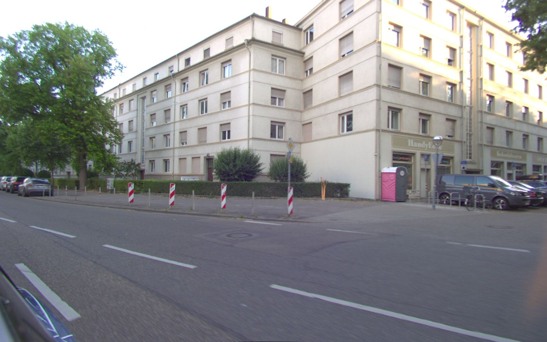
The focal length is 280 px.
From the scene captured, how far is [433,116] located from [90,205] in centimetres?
2480

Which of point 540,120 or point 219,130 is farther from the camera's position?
point 540,120

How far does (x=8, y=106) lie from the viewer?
2437 centimetres

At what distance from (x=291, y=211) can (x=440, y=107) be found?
18435 millimetres

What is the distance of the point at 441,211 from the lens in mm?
13271

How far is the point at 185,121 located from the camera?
105 ft

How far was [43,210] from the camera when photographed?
13.8 meters

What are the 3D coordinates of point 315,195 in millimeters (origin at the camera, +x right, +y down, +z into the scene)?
(3027, 1626, 18455)

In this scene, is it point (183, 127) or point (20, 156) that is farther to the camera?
point (20, 156)

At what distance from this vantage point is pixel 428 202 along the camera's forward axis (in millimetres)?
18151

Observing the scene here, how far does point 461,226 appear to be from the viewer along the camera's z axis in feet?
28.0

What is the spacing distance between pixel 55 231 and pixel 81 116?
24324mm

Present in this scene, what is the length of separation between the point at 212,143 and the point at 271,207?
16.7 metres

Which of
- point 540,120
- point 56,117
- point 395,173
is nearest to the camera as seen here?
point 395,173

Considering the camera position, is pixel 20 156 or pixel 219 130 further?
pixel 20 156

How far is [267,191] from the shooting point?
18446mm

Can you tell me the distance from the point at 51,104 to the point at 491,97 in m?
42.8

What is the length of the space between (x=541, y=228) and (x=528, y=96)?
32.3 metres

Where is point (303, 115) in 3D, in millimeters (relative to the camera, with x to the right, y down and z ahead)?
(3312, -5017, 27152)

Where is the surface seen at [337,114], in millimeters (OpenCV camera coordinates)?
(5519, -4353, 23017)

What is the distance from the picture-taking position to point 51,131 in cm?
2630

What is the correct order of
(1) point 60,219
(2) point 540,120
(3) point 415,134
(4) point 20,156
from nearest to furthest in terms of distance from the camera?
(1) point 60,219, (3) point 415,134, (2) point 540,120, (4) point 20,156

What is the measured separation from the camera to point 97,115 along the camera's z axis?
92.3 ft
